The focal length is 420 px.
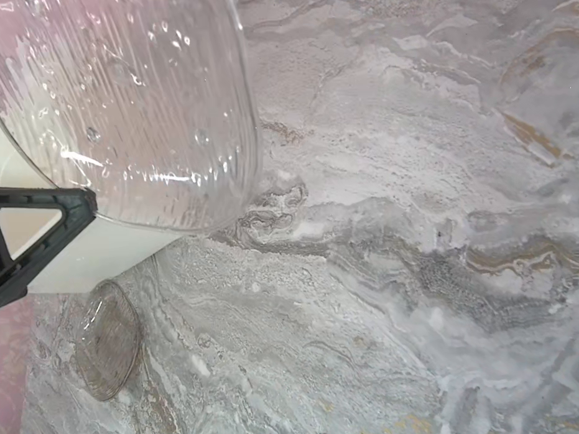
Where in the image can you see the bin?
[64, 258]

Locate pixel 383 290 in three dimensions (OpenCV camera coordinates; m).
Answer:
(0.075, 0.058, 0.375)

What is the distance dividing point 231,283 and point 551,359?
0.927 ft

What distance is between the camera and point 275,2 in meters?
0.504

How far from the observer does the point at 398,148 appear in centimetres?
39.0

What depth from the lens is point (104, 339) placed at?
1.902 feet

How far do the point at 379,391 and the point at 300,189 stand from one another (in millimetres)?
188

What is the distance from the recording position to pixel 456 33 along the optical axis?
1.247ft

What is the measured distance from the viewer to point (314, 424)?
0.386 meters

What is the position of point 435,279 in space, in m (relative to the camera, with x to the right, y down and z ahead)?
(0.109, 0.046, 0.355)

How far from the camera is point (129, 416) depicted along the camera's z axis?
20.57 inches

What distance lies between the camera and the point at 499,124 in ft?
1.151

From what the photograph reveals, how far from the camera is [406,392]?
1.151ft

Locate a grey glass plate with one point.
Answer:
(109, 339)

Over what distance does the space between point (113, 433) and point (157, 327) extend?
159 mm

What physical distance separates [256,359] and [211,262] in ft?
0.390

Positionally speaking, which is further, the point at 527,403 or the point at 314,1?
the point at 314,1

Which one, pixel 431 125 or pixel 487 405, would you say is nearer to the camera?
pixel 487 405
